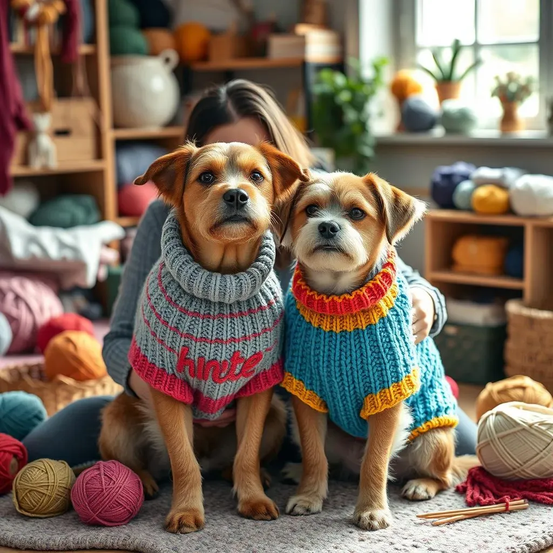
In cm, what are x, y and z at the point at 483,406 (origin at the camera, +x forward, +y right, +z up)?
(216, 53, -33)

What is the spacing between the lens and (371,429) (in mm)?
1665

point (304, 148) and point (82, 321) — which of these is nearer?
point (304, 148)

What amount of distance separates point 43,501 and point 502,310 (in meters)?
1.96

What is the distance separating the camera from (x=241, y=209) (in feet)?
5.04

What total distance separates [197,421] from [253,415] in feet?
0.52

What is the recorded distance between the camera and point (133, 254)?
6.83 feet

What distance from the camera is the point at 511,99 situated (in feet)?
10.9

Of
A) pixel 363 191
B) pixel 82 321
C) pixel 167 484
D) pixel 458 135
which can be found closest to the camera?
pixel 363 191

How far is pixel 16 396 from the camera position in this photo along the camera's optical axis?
2.17 meters

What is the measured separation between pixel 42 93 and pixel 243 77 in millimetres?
1110

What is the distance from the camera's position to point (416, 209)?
5.45 ft

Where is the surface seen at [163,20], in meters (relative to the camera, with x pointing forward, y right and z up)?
(4.07, -0.54, 1.23)

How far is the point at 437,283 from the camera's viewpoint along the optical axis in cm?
331

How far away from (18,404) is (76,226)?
1.64 meters

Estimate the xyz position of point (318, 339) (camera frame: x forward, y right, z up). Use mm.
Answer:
(1655, 82, -123)

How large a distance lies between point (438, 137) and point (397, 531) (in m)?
2.20

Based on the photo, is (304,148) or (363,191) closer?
(363,191)

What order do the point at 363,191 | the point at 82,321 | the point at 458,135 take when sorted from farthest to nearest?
the point at 458,135 → the point at 82,321 → the point at 363,191

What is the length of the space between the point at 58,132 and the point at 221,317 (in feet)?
7.97

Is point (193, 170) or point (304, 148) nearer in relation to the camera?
point (193, 170)

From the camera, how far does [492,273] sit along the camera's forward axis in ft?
10.4

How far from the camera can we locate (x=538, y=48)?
342cm
